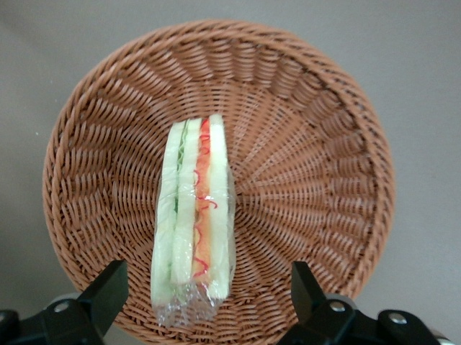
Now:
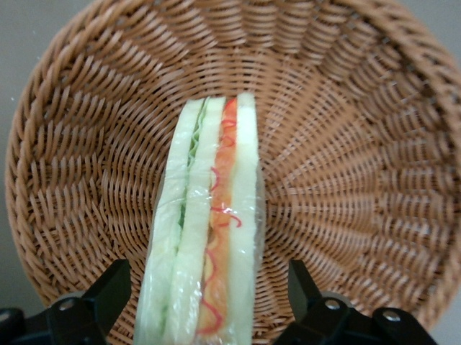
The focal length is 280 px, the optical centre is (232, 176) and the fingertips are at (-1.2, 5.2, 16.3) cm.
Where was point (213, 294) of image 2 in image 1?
[201, 252]
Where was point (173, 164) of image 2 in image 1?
[166, 171]
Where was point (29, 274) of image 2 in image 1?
[64, 265]
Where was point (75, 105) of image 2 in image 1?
[90, 134]
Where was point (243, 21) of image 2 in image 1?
[208, 62]
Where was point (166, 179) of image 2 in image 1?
[163, 181]
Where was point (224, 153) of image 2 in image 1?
[202, 159]
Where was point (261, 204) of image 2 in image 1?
[231, 192]
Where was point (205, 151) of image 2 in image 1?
[189, 159]
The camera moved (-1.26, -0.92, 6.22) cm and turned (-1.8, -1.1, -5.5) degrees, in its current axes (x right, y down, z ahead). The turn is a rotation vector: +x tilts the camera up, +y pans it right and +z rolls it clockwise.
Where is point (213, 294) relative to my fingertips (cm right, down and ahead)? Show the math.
Same point in image 1: (201, 252)
Lens distortion: small
Without the rotation = (201, 252) rotated by (1.8, 1.1, 5.5) degrees = (200, 239)
Disparity in y = 239 − 294 = -55 px
Pixels from centre = 239 − 176 = 63 px
Depth = (focal length × move down − pixels from centre × move ahead) ÷ disparity = (280 × (-0.92) − 63 × 6.22) ÷ (-55) = (-257.6 − 391.86) ÷ (-55) = -649.46 ÷ (-55) = 11.8 cm
Right of the camera = (x − centre x) × depth ÷ focal length = (213 − 232) × 11.8 ÷ 280 = -0.8 cm
Down from the camera = (y − centre y) × depth ÷ focal length = (294 − 176) × 11.8 ÷ 280 = 5.0 cm
From the fingertips = (right, down, depth) − fingertips = (-0.8, 5.0, 11.8) − (-1.2, 5.2, 16.3) = (0.4, -0.2, -4.5) cm
Between the fingers? maybe
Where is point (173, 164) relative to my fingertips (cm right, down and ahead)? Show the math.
Same point in image 1: (166, 171)
Lens distortion: small
Without the rotation = (166, 171) rotated by (1.8, 1.1, 5.5) degrees = (173, 156)
Disparity in y = 156 − 164 = -8 px, too small to triangulate
Depth ≈ 15.1 cm
Right of the camera = (x − centre x) × depth ÷ focal length = (173 − 232) × 15.1 ÷ 280 = -3.2 cm
Down from the camera = (y − centre y) × depth ÷ focal length = (164 − 176) × 15.1 ÷ 280 = -0.6 cm
From the fingertips = (right, down, depth) − fingertips = (-3.2, -0.6, 15.1) − (-1.2, 5.2, 16.3) = (-2.0, -5.8, -1.2) cm
Between the fingers? no
